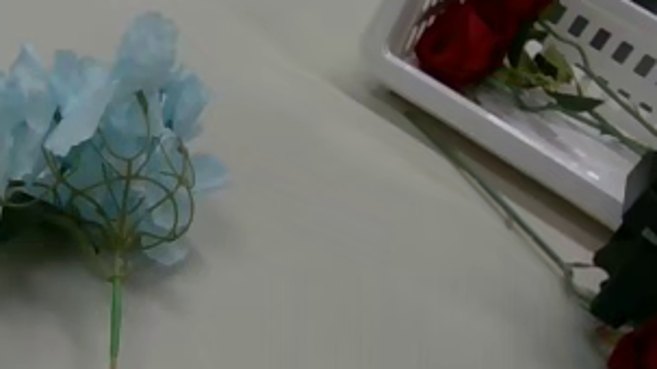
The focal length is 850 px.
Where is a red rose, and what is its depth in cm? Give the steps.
Location: (454, 46)
Opposite edges: (427, 22), (491, 71)
Apparent size = √((491 − 427)² + (71 − 22)²) = 81 px
True size ≈ 7.1 cm
Distance from the camera = focal length × true size / apparent size = 850 × 7.1 / 81 = 74.5 cm
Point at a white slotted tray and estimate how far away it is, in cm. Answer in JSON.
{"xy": [649, 61], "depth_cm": 82.4}
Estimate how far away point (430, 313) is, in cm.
52.1
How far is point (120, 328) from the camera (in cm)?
39.0
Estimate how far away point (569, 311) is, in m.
0.578
